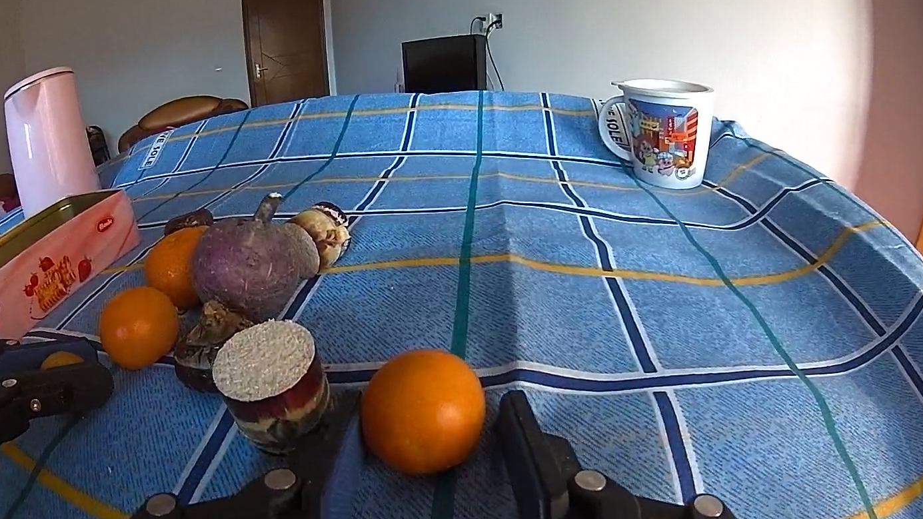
Input: With the gripper opened to 60 mm, will the small orange at <424, 403> fit between the fingers? Yes or no?
Output: yes
Input: The small round jar at <268, 373> and the printed mug: which one is nearer to the camera?
Output: the small round jar
Input: Work out how far the small orange at <424, 403> is from the camera's viewpoint.
Output: 102 mm
